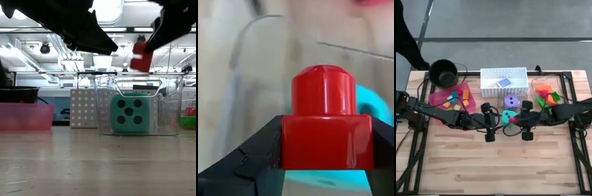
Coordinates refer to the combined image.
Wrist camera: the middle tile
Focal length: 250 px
* **the red plastic brick near (x=327, y=122) range from camera:** 0.090 meters
* **distance from the red plastic brick near (x=327, y=122) to the point at (x=378, y=187):** 0.028 meters
* **the point at (x=321, y=38) distance from lens:** 0.325 meters
* **the point at (x=350, y=145) observed depth:** 0.088 meters
* **the point at (x=350, y=145) distance from the point at (x=321, y=38):** 0.255 meters
